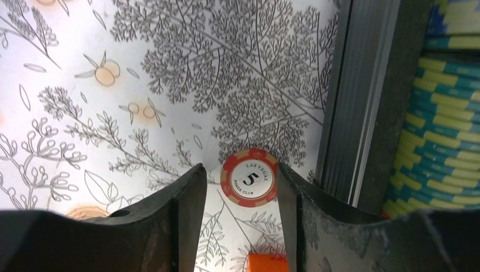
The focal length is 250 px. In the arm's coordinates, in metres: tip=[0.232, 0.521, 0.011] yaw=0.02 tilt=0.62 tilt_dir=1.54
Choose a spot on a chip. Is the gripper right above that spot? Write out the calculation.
Chip: at (249, 170)
Going straight down, the gripper lands at: (240, 166)
Offset right in the picture ≈ 0.006 m
Offset up in the picture ≈ -0.002 m
Picture right, in the arm's axes = (cos(yaw), sin(yaw)) = (cos(0.02), sin(0.02)) = (1.000, 0.020)
Picture up, in the arm's axes = (-sin(yaw), cos(yaw)) = (-0.020, 1.000)
Move = offset right · picture right + offset up · picture up = 0.006 · (1.000, 0.020) + (-0.002) · (-0.020, 1.000) = (0.006, -0.002) m
Target = tip + move = (0.232, 0.521) + (0.006, -0.002) = (0.238, 0.519) m
Distance to move = √(0.006² + (-0.002)²) = 0.006 m
Lined up (within 0.02 m)? 0.006 < 0.02, so yes
